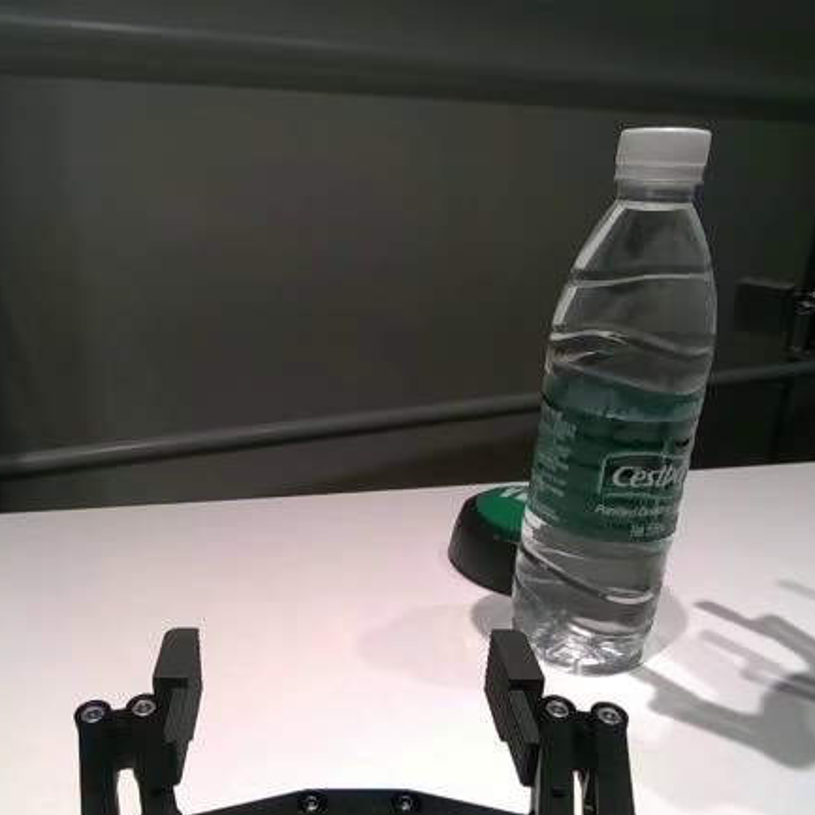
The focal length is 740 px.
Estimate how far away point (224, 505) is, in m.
0.479
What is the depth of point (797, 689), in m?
0.308
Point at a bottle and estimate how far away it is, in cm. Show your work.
Location: (612, 433)
Edges: (566, 668), (674, 129)
Span in pixels = √((674 − 566)² + (668 − 129)²) = 550 px
Physical span ≈ 21.5 cm
Depth = focal length × physical span / span in pixels = 740 × 21.5 / 550 = 28.9 cm
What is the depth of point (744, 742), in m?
0.279
